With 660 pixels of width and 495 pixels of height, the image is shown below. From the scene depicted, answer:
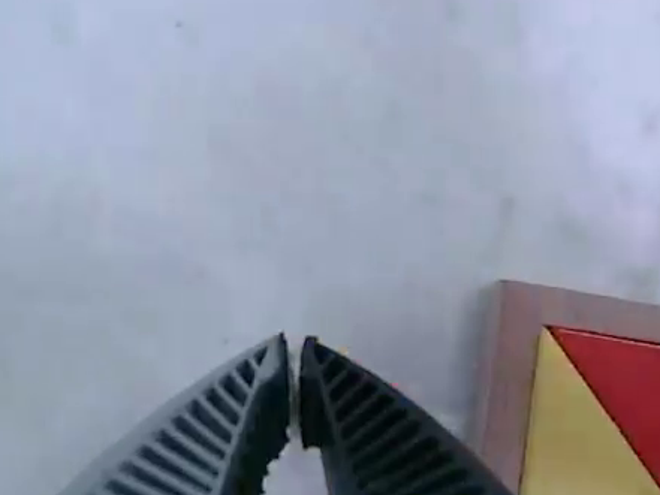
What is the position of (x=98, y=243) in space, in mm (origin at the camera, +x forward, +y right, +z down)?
(151, -52, -1)

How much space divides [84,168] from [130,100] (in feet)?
0.062

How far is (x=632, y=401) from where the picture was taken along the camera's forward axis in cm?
15.5

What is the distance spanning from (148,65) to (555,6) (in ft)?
0.337

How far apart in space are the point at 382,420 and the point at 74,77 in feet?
0.352

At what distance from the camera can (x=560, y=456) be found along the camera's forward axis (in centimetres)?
15.1

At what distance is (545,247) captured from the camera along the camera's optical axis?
6.50 inches

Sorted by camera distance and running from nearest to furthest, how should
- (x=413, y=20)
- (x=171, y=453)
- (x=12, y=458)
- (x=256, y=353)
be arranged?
(x=171, y=453) → (x=256, y=353) → (x=12, y=458) → (x=413, y=20)

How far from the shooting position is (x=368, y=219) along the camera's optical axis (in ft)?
0.525

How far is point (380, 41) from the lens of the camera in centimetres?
16.5

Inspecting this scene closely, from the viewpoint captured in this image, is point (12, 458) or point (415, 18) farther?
point (415, 18)

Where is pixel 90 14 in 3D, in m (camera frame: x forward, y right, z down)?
(0.157, -0.056, -0.054)

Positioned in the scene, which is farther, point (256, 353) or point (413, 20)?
point (413, 20)

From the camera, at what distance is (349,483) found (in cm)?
9.2

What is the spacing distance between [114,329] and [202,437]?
0.196 feet

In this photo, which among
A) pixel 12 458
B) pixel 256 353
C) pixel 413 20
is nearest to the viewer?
pixel 256 353

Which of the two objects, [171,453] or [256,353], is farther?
[256,353]

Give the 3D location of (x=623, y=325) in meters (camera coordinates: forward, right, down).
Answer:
(0.157, 0.068, 0.018)

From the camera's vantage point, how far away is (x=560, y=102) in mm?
170

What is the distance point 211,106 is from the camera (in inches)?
6.23

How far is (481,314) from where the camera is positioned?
6.32 inches

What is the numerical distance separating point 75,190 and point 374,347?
77 millimetres
